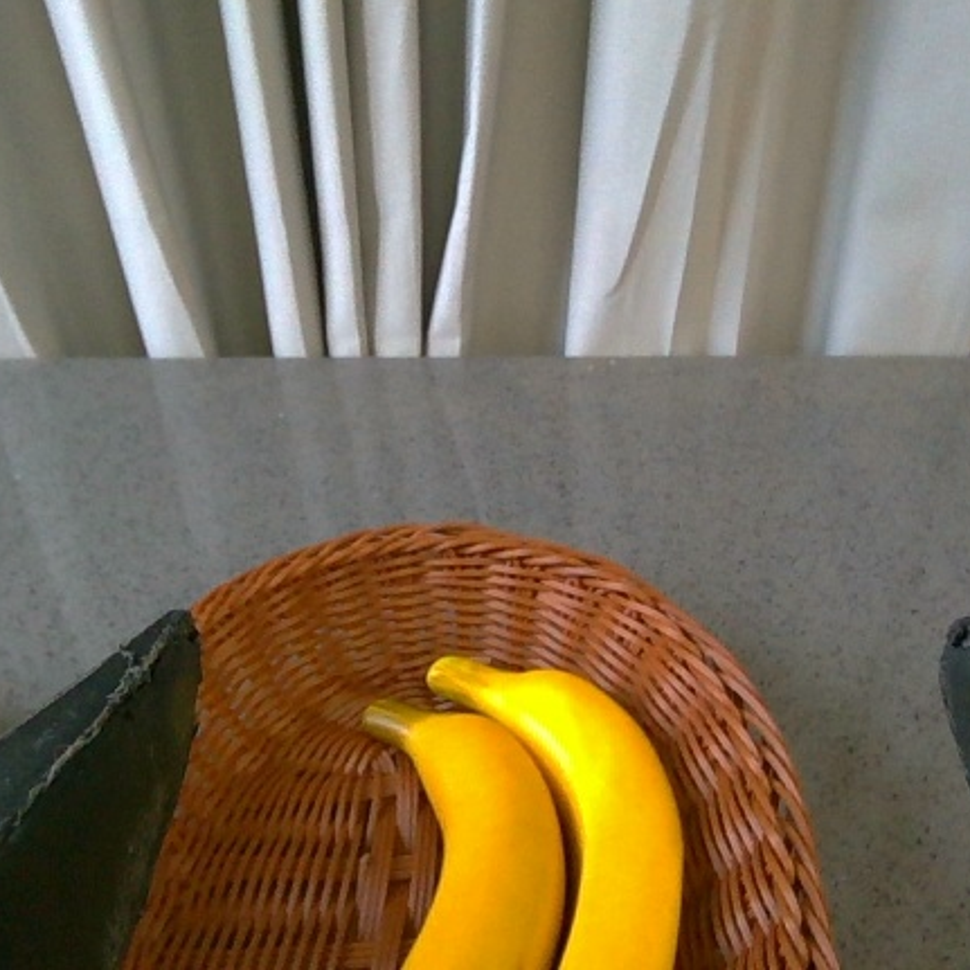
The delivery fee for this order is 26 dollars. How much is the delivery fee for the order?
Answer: The delivery fee is 26 dollars.
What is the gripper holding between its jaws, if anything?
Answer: Nothing that can be seen
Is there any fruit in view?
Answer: Yes, there are two yellow bananas in view.
How far away along the pointing direction is the wicker basket near (298, 635) from the gripper fingertips, in m? Reply in plain English.
Answer: 0.20 m in the pointing direction.
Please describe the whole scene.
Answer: Two yellow bananas lie side by side in a reddish-brown wicker basket on a speckled grey surface. Pale, pleated curtains hang behind the surface. Dark gripper jaws show at the left and right edges of the photo.
How far to the left or right of where the gripper is pointing is the wicker basket near (298, 635), in m? Reply in plain English.
Answer: That's 0.09 m to the left.
